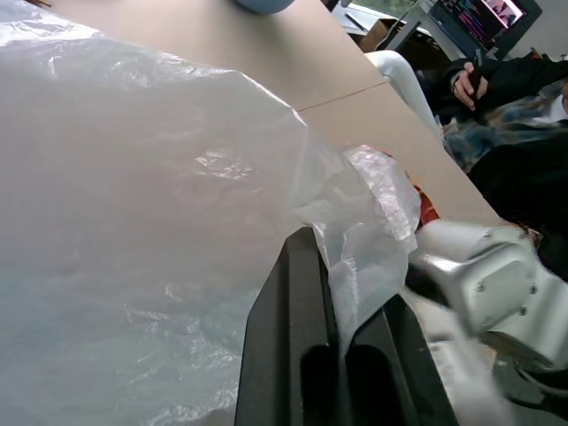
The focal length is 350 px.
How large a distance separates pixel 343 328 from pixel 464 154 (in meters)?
1.123

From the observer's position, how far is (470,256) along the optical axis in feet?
0.632

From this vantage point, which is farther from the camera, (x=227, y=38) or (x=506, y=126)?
(x=506, y=126)

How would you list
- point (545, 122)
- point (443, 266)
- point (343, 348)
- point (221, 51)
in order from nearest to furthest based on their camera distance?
point (343, 348) → point (443, 266) → point (221, 51) → point (545, 122)

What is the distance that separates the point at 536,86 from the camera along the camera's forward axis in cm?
97.7

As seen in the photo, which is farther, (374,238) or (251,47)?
(251,47)

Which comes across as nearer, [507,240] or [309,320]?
[309,320]

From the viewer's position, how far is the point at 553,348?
20.7 centimetres

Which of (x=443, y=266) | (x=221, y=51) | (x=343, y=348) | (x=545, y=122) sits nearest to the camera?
(x=343, y=348)

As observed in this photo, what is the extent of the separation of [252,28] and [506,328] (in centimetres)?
43.6

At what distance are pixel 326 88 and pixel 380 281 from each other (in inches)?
18.08

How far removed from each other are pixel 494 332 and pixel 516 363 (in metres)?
0.059

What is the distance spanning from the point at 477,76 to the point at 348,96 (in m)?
0.746

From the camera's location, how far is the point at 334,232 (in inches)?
3.10

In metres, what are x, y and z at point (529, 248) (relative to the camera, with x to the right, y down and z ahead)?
(0.147, 0.020, 0.205)

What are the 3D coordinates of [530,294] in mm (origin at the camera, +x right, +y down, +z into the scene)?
(147, 47, 204)

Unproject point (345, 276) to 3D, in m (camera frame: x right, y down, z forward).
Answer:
(0.012, 0.012, 0.069)

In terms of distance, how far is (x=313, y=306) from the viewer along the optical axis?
6.3 centimetres

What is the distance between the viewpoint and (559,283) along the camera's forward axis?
0.214m

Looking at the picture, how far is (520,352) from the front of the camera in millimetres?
214

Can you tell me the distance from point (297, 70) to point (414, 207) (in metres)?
0.384

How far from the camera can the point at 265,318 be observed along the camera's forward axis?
0.065 meters

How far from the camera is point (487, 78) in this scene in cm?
103.1
